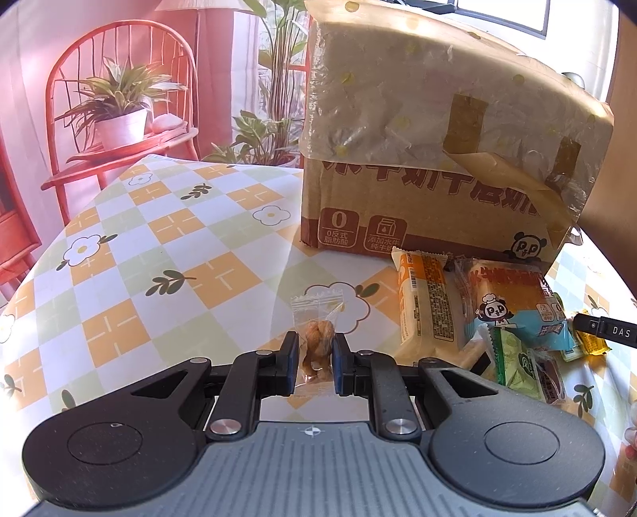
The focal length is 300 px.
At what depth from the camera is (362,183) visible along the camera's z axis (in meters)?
0.238

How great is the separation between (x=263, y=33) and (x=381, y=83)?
29.37 inches

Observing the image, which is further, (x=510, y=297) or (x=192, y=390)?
(x=510, y=297)

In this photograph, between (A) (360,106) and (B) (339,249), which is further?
(B) (339,249)

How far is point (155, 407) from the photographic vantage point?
61 mm

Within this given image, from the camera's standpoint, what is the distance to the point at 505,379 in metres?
0.164

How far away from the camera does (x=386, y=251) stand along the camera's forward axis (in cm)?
28.0

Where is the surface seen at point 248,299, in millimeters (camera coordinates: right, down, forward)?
(-54, 25, 243)

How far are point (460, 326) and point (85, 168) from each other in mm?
811

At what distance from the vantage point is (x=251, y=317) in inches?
9.09

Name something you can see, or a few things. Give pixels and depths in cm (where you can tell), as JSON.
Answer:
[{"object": "table", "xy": [167, 238], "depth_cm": 29.4}, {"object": "clear snack bag", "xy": [317, 335]}, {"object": "cardboard box", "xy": [434, 131], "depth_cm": 19.4}]

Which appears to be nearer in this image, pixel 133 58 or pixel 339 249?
pixel 339 249

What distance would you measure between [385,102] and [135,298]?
261mm

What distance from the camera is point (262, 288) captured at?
0.832ft

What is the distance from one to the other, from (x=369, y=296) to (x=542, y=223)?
0.191m

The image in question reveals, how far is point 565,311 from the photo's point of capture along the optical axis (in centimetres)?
24.8

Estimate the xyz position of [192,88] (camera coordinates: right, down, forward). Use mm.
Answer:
(-316, -475, 627)

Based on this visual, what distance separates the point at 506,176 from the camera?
17.4cm
